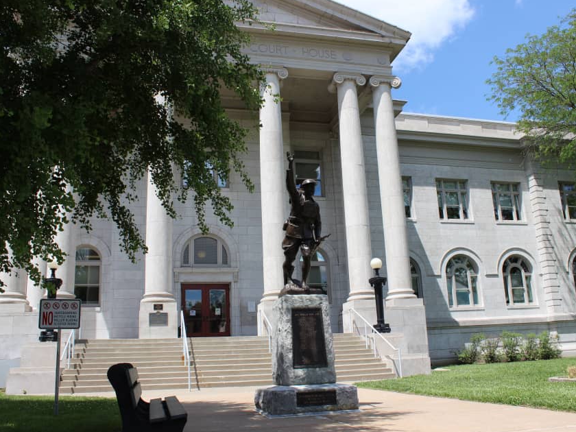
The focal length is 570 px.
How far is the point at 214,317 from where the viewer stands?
2551cm

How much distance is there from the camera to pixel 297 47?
79.8ft

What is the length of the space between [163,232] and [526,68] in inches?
728

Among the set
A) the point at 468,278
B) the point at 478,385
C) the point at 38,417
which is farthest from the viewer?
the point at 468,278

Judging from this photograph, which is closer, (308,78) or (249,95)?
(249,95)

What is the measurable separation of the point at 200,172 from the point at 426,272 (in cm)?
2067

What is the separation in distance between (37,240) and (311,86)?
19817mm

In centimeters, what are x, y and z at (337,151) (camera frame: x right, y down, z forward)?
(252, -325, 2895)

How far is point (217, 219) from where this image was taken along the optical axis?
2627 centimetres

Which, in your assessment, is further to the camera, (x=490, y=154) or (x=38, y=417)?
(x=490, y=154)

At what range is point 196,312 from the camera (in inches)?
1004

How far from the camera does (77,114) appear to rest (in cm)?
789

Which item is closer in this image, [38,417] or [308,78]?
[38,417]

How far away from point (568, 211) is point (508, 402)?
25.8 m

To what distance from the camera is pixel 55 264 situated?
61.1ft

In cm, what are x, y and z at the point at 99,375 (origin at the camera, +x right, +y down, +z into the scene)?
(-550, 465, 1678)

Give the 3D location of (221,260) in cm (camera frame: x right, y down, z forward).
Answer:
(-306, 206, 2629)

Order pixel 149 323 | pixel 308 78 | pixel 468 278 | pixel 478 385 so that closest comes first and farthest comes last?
pixel 478 385 → pixel 149 323 → pixel 308 78 → pixel 468 278

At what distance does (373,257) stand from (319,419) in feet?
60.9

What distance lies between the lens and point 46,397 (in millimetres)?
14302

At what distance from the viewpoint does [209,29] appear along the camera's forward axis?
9.86m

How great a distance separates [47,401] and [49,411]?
8.09ft

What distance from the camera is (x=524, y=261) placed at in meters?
31.1
